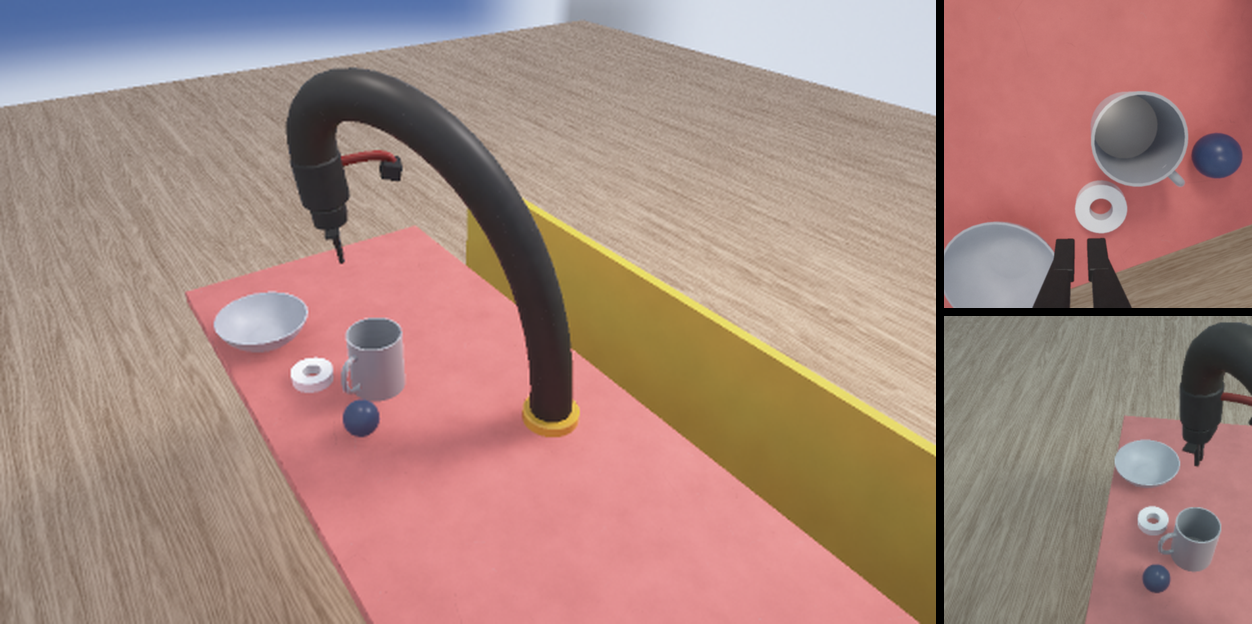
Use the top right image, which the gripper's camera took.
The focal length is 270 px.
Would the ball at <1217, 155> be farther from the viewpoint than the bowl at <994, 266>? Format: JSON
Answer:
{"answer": false}
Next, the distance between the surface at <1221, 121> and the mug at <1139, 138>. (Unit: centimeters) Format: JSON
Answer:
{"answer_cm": 10.9}
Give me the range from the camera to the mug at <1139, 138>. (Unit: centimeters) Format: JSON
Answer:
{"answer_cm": 35.4}
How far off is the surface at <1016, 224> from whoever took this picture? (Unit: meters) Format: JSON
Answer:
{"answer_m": 0.330}
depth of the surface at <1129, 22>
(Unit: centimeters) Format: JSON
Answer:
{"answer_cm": 32.5}
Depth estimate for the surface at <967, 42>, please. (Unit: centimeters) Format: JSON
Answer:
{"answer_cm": 32.3}
